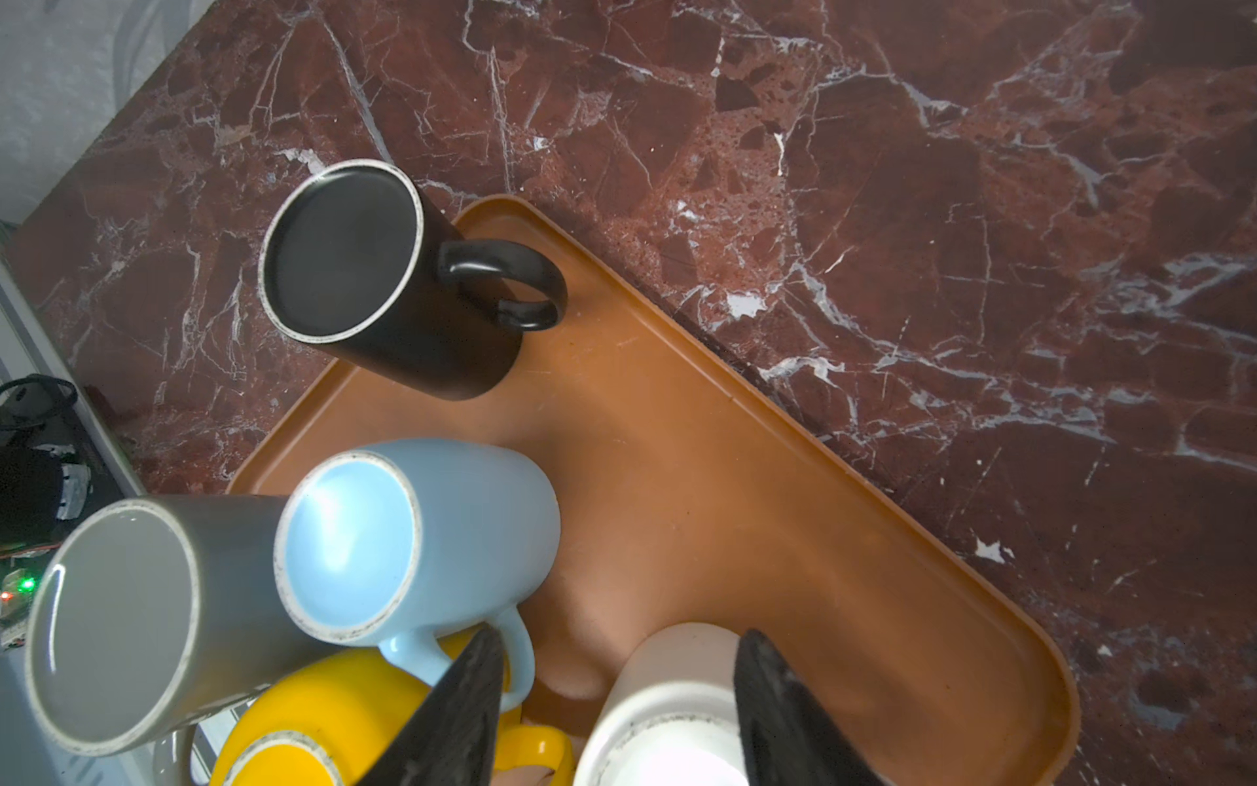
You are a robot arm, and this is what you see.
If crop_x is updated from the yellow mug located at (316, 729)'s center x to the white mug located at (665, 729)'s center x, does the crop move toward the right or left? Right
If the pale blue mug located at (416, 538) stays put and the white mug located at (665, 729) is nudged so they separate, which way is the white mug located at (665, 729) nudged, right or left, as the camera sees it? Right
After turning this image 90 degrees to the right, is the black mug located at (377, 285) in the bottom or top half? Top
